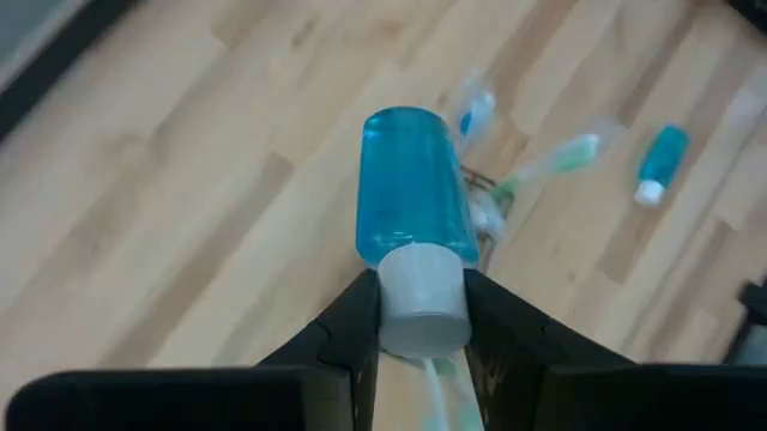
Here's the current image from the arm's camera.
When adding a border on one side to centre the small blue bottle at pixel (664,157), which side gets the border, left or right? right
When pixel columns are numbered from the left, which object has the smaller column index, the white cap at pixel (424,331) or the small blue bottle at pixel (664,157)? the white cap
